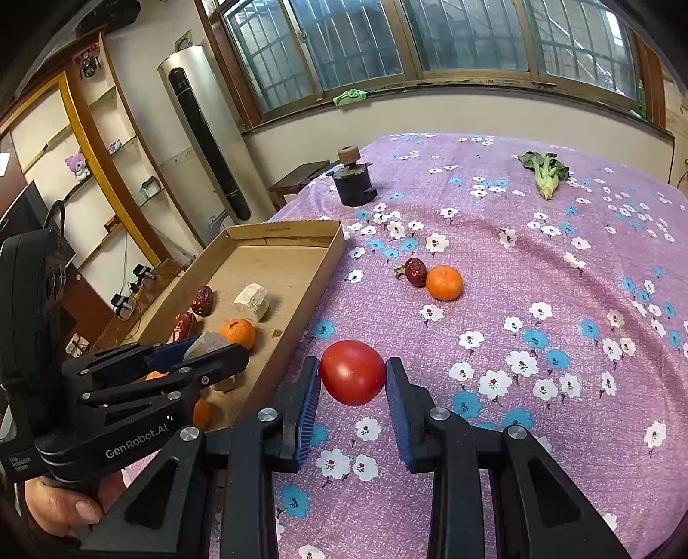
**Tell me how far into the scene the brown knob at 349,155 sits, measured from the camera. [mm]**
362 millimeters

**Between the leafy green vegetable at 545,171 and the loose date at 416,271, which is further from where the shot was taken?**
The leafy green vegetable

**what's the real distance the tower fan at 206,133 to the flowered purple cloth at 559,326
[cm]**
197.7 centimeters

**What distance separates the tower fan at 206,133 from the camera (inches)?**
52.6 inches

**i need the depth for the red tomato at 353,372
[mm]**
109 millimeters

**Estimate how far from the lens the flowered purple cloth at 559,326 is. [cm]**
17.4 centimeters

